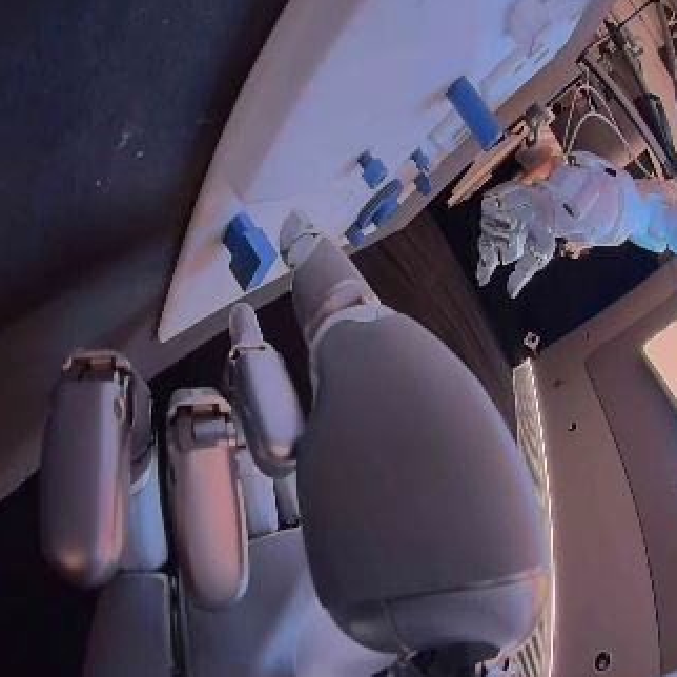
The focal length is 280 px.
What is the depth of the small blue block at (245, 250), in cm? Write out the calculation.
Real span: about 2.2 cm
Opposite edges: (229, 262), (266, 238)
Apparent span = sqrt((266 - 229)^2 + (262 - 238)^2) = 44 px
Depth = focal length * real span / apparent span = 280 * 2.2 / 44 = 14.0 cm
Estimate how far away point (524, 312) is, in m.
2.667
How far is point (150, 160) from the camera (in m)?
0.070
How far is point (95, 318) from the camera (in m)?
0.103
